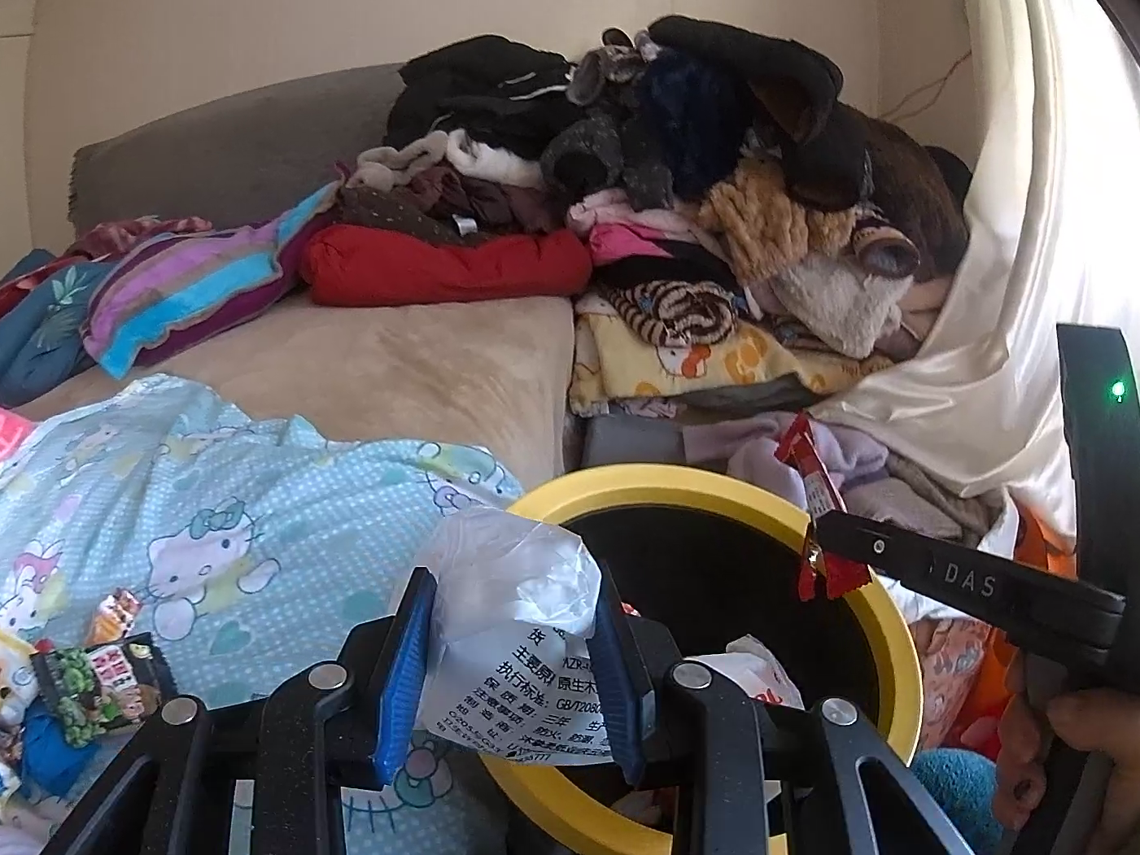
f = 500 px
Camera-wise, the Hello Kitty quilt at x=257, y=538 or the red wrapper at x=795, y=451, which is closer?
The red wrapper.
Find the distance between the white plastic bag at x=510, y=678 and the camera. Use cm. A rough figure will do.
11 centimeters.
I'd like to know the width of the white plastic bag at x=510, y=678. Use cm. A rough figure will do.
3 centimeters.
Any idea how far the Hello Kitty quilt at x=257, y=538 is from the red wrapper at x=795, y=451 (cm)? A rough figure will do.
34 centimeters.
